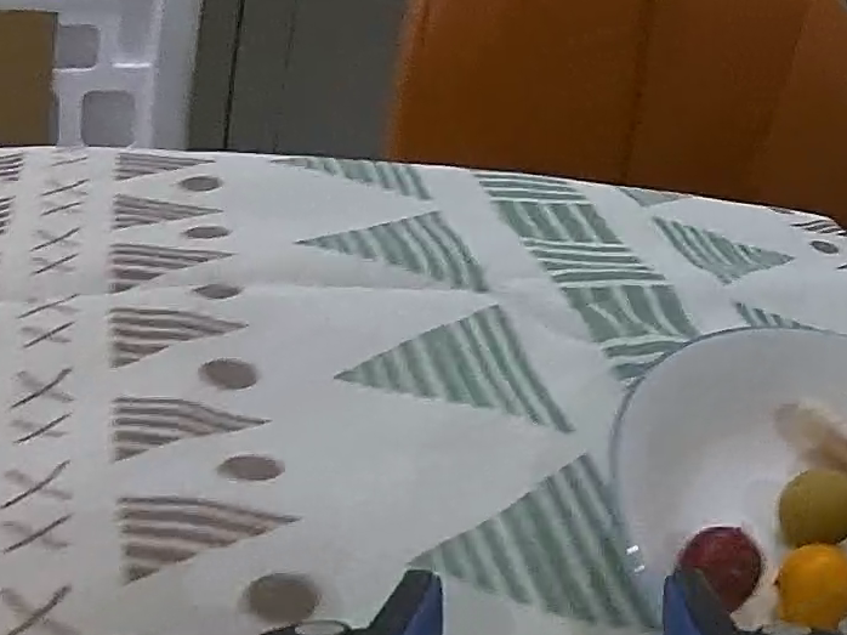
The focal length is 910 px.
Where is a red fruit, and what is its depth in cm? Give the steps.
Location: (738, 554)
Endpoints: (696, 534), (755, 588)
Apparent size = √((755 - 696)² + (588 - 534)²) = 80 px
Real size ≈ 2.3 cm
Distance = focal length · real size / apparent size = 910 · 2.3 / 80 = 26.2 cm
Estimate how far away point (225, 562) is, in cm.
21.8
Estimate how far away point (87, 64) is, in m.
1.361
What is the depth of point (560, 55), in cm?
67.2
